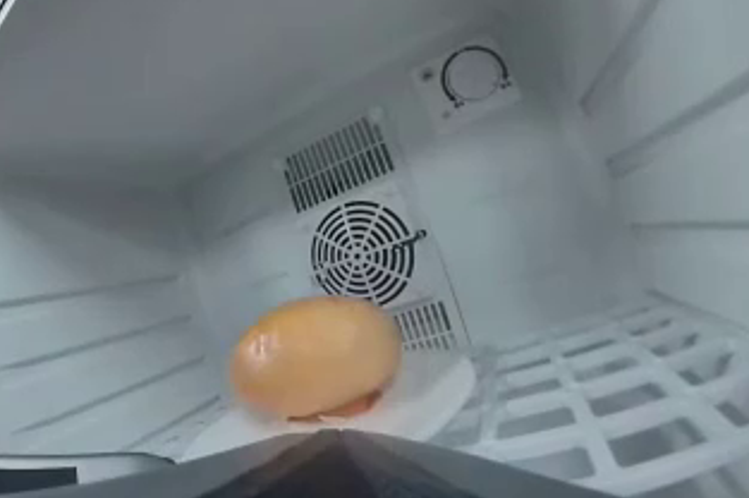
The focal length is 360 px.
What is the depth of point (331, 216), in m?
0.277
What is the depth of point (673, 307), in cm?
14.9
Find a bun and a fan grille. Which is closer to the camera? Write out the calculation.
Bun: at (312, 357), depth ~ 16.0 cm
Fan grille: at (367, 252), depth ~ 26.6 cm
Depths: 16.0 < 26.6
Closer to the camera: bun
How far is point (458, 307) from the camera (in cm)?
24.8
